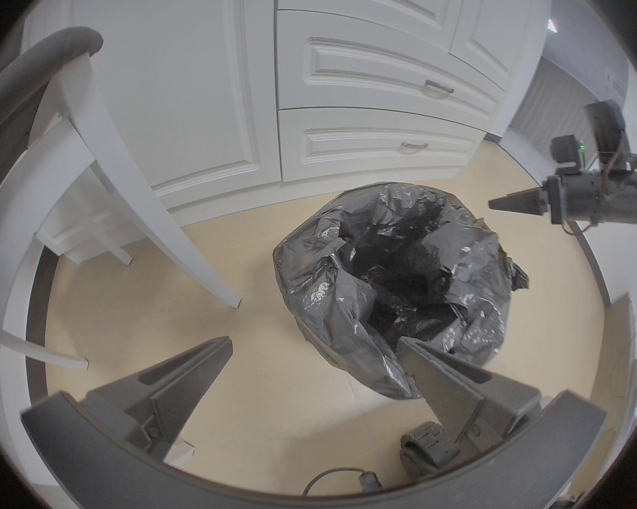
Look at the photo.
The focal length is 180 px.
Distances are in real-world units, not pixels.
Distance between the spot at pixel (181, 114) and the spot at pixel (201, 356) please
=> 37.9 cm
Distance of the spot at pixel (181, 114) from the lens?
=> 22.1 cm
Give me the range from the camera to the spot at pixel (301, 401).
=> 28.1 cm
